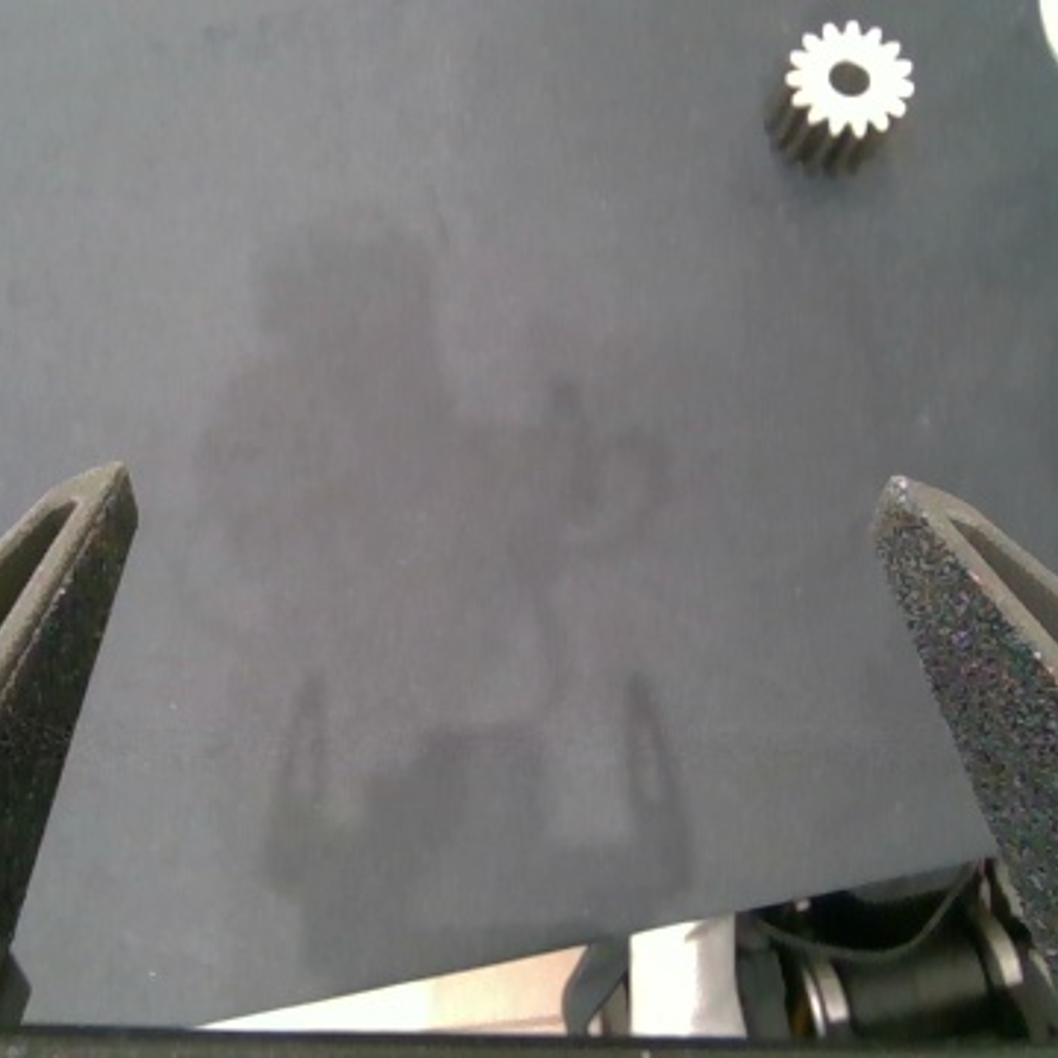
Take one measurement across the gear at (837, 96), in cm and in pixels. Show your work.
Real span ≈ 4.2 cm
Edges: (791, 59), (885, 134)
Apparent span = √((885 - 791)² + (134 - 59)²) = 120 px
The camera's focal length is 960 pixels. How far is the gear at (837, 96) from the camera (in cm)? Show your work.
Depth = focal length × real span / apparent span = 960 × 4.2 / 120 = 33.6 cm
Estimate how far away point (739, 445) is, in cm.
33.2
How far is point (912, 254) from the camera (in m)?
0.343
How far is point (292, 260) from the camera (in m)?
0.348
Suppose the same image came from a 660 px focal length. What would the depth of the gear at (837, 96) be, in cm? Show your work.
Depth = focal length × real span / apparent span = 660 × 4.2 / 120 = 23.1 cm
